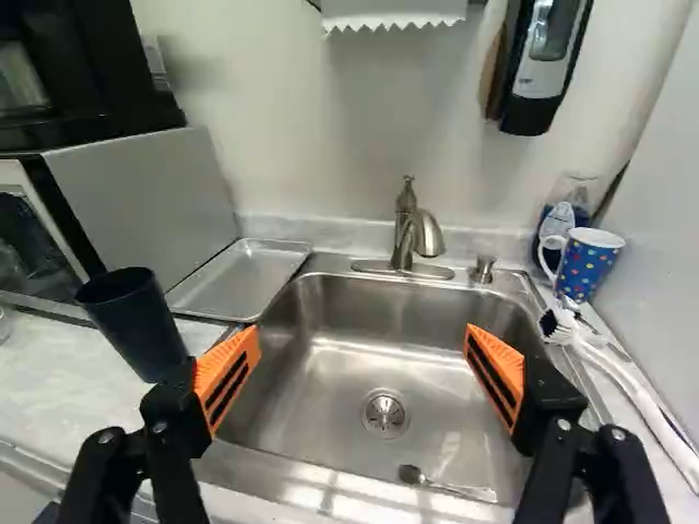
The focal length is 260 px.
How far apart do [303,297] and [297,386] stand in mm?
203

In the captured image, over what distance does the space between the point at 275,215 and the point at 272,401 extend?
1.507 ft

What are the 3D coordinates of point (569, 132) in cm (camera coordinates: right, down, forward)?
(41.0, -27.3, 49.6)

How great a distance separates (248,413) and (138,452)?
0.399m

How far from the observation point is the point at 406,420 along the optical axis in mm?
535

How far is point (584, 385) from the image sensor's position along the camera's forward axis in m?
0.373

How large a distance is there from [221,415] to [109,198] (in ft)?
1.471

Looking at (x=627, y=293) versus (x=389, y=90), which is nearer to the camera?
(x=627, y=293)

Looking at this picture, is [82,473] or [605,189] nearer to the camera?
[82,473]

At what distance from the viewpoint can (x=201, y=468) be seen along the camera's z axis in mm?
299

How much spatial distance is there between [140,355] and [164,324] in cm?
5.1

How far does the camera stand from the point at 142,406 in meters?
0.101

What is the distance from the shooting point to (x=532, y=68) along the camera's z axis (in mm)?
401

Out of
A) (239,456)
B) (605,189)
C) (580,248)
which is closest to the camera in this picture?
(239,456)

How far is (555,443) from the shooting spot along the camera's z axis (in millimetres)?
95

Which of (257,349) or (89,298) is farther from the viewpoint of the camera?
(89,298)

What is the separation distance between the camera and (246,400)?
1.421 ft

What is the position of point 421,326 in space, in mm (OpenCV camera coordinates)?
(146, 129, 613)

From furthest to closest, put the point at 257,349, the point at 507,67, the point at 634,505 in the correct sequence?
the point at 507,67
the point at 257,349
the point at 634,505

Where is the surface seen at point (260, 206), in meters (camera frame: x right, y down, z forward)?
(-0.277, -0.185, 0.726)

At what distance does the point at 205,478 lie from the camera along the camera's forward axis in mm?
291

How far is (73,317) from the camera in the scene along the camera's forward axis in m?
0.456

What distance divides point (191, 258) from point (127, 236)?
0.492 feet
